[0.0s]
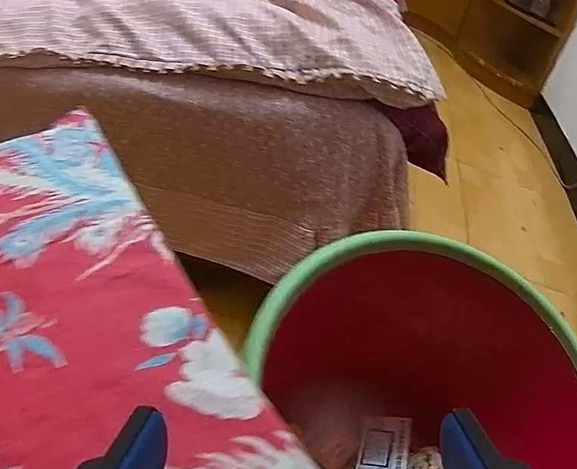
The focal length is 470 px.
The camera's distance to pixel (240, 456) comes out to 18.0 centimeters.
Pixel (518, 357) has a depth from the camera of 32.9 centimeters.
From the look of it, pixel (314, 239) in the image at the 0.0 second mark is 70.7 centimeters from the camera.
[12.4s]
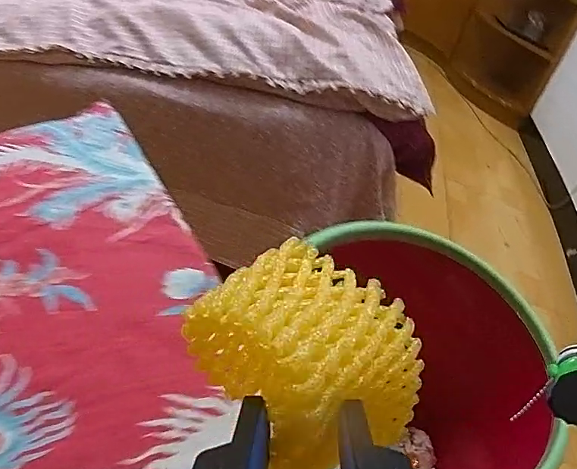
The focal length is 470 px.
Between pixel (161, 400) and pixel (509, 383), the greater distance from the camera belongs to pixel (509, 383).
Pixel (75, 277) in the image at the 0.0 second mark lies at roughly 23.3 centimeters from the camera.
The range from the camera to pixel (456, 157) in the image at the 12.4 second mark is 173.5 centimeters.
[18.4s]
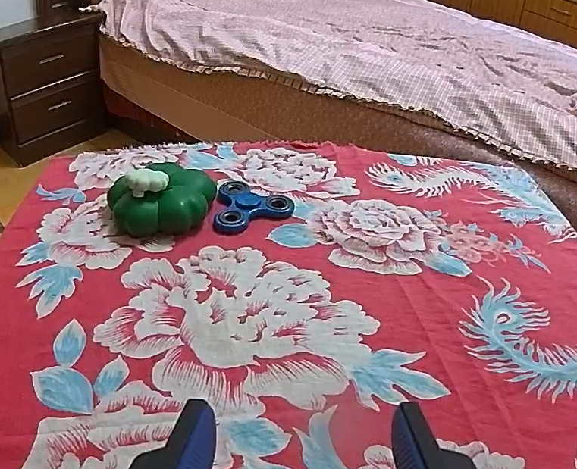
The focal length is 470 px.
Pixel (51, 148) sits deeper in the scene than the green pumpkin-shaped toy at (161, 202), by 127.5 centimeters.
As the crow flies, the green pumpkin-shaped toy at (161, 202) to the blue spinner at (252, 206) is 7.9 centimeters.
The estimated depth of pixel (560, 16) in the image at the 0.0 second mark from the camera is 184.3 centimeters.
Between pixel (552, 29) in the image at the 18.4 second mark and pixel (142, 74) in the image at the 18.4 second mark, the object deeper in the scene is pixel (552, 29) in the image at the 18.4 second mark.
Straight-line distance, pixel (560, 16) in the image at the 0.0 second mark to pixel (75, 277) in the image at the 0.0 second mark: 244.0 centimeters.
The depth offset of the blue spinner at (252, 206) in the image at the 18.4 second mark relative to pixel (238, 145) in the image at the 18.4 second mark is -11.6 centimeters.
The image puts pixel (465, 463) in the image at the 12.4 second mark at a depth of 38.5 centimeters.
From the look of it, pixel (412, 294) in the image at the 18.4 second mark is 33.5 centimeters from the camera.
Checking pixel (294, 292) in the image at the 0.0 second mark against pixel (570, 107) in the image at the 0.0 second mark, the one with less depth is pixel (294, 292) in the image at the 0.0 second mark.
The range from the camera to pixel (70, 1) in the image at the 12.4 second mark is 71.6 centimeters.
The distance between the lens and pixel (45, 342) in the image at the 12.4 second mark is 21.4 centimeters.
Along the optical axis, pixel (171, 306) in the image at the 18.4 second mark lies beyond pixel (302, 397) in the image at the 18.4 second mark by 5.3 centimeters.
